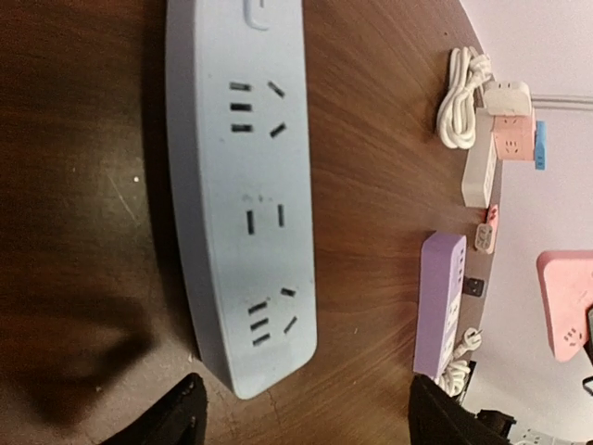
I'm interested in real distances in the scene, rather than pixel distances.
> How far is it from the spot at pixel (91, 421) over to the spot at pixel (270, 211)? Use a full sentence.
The 3D distance between the spot at pixel (91, 421) and the spot at pixel (270, 211) comes to 10.4cm.
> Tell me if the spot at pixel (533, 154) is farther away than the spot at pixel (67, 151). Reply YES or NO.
YES
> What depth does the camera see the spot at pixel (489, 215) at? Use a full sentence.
The range from the camera to the spot at pixel (489, 215) is 50.0cm.
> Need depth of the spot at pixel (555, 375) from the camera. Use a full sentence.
The spot at pixel (555, 375) lies at roughly 55.6cm from the camera.
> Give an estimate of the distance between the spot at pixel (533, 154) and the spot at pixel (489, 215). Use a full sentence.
A string stretched from the spot at pixel (533, 154) to the spot at pixel (489, 215) would measure 17.3cm.
